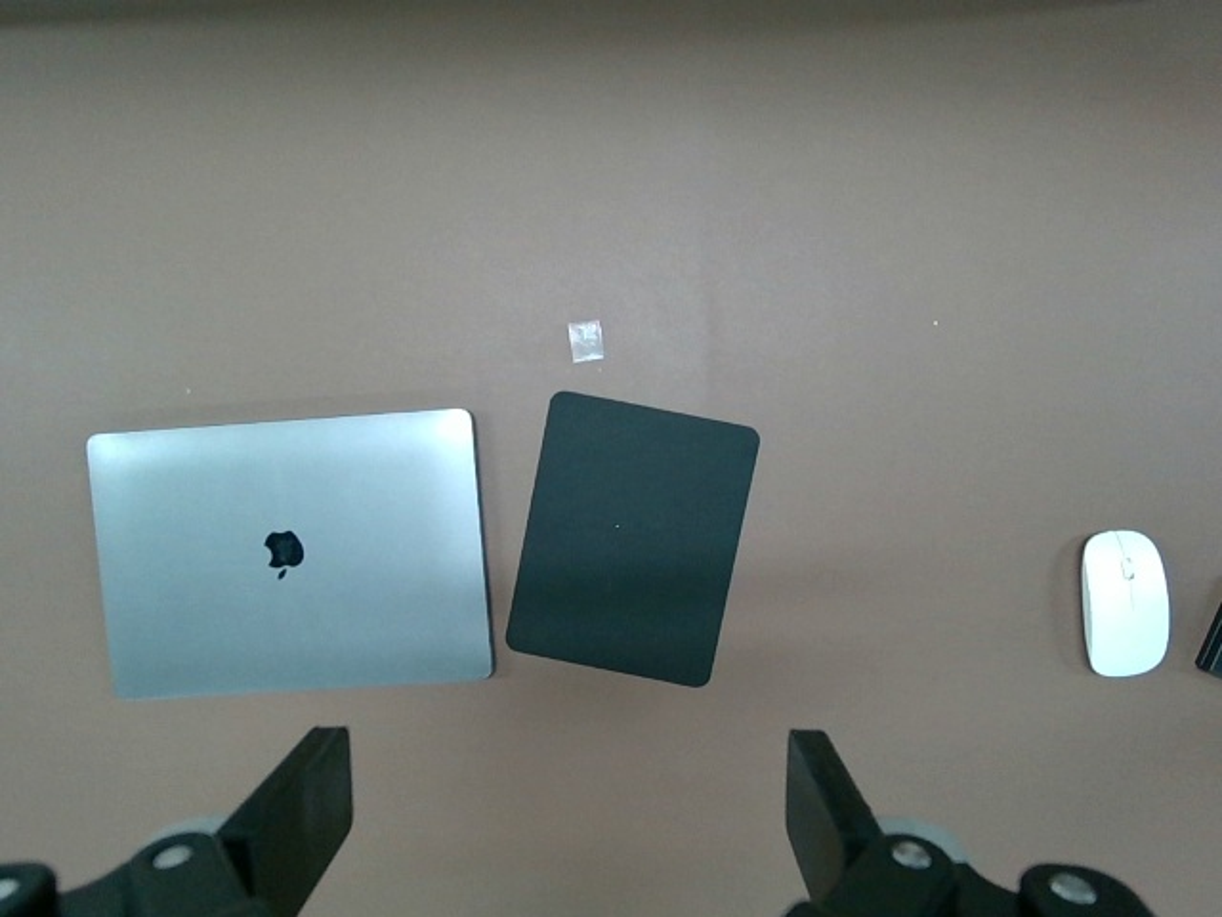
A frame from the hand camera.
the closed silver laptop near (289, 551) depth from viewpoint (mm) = 568
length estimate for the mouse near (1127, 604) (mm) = 112
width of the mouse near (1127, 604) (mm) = 62
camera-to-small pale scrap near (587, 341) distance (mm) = 563
